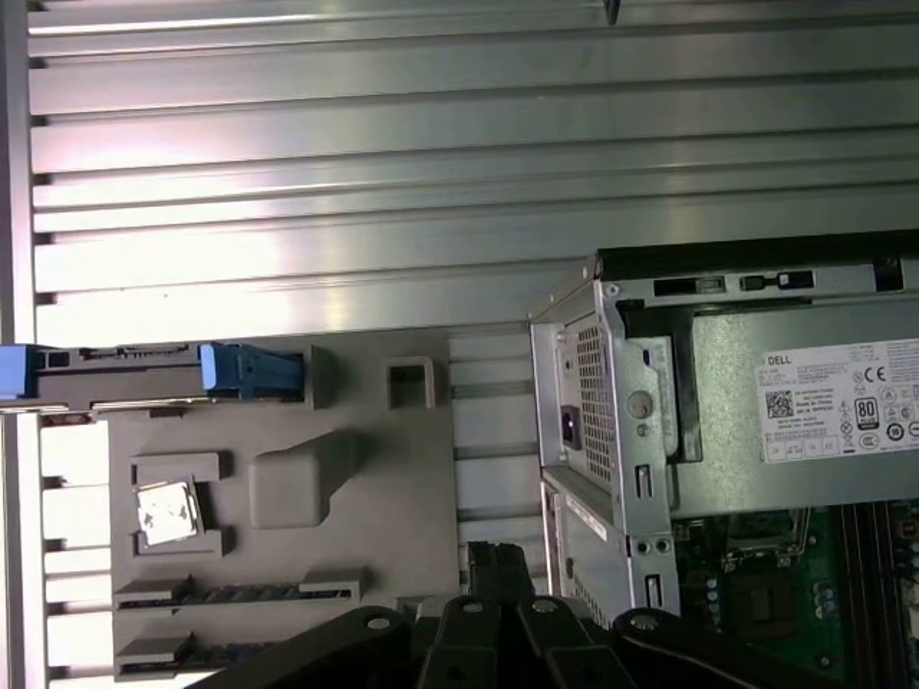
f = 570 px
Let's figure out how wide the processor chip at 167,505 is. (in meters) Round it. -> 0.04 meters.
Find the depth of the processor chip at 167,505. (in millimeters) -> 342 millimeters.
